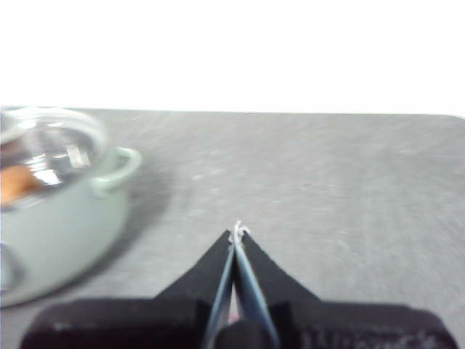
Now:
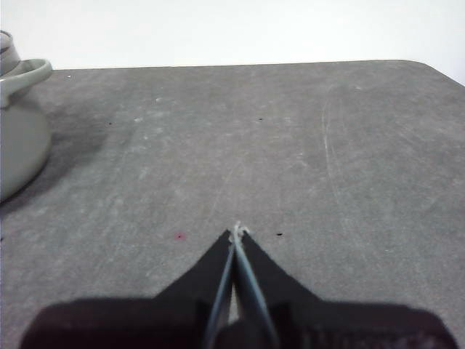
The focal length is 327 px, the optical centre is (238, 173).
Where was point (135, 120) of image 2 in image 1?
[195, 177]
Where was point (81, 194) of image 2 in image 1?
[152, 260]
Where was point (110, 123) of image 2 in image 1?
[173, 179]
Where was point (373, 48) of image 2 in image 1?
[423, 103]
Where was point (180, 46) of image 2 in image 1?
[235, 95]
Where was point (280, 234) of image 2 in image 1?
hidden
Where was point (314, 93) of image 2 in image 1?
[360, 155]
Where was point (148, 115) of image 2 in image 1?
[205, 172]
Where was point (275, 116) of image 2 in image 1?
[321, 182]
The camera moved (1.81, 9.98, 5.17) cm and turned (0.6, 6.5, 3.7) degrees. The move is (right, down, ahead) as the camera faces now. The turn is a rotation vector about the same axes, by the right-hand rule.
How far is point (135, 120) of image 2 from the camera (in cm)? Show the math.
Same point in image 1: (195, 177)
Lens distortion: small
With the camera's turn undone = (195, 177) rotated by (-0.6, -6.5, -3.7) degrees = (157, 185)
Parallax in y = 185 - 120 = 65 px
Pixels from centre = 185 - 173 = 12 px
Depth = (focal length · move down - pixels from centre · move ahead) / parallax = (327 · 9.98 - 12 · 5.17) / 65 = (3263.46 - 62.04) / 65 = 3201.42 / 65 = 49.3 cm
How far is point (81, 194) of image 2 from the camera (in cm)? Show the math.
Same point in image 1: (152, 260)
Lens distortion: small
With the camera's turn undone = (152, 260) rotated by (-0.6, -6.5, -3.7) degrees = (117, 274)
Parallax in y = 274 - 194 = 80 px
Pixels from centre = 274 - 173 = 101 px
Depth = (focal length · move down - pixels from centre · move ahead) / parallax = (327 · 9.98 - 101 · 5.17) / 80 = (3263.46 - 522.17) / 80 = 2741.29 / 80 = 34.3 cm
